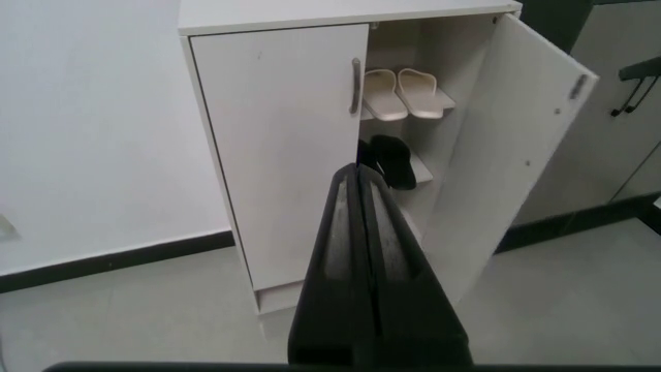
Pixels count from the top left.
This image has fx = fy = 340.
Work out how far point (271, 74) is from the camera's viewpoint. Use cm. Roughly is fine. 46cm.
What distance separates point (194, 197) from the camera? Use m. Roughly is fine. 0.92m.
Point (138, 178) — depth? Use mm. 829mm.
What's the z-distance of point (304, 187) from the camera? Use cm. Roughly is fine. 63cm.
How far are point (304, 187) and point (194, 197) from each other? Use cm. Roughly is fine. 43cm.
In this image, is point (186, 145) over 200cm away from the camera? No.
